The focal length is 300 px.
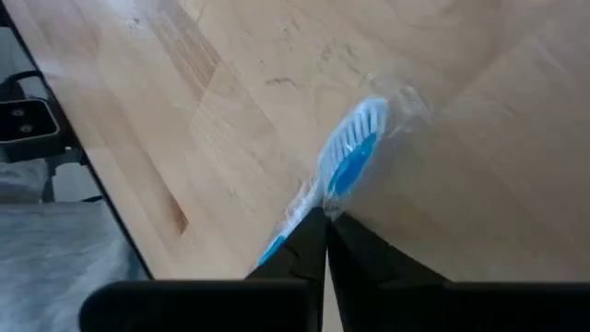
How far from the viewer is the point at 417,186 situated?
0.293 feet

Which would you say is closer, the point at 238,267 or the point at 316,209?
the point at 316,209

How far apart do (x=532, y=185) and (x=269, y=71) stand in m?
0.09

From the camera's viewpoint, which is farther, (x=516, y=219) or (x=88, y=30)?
(x=88, y=30)

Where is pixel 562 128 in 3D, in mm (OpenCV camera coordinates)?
(60, -9, 66)

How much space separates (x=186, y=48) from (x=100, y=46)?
97 millimetres

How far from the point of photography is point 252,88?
121 mm

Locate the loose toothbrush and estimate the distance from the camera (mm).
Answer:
(346, 166), 99 mm

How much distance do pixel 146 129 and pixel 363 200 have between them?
146 mm

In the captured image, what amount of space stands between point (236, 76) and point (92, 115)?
0.569 feet

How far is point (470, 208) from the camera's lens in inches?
3.21

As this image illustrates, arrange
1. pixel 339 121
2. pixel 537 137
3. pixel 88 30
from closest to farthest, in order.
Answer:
pixel 537 137, pixel 339 121, pixel 88 30

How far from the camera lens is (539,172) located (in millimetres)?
70

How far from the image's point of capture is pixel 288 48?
105 mm

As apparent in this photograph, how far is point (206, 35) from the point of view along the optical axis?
12.9cm

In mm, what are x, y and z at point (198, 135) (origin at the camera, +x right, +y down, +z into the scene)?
(-50, -17, 151)

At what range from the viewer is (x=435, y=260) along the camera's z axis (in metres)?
0.09

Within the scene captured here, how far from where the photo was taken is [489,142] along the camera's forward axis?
0.247ft
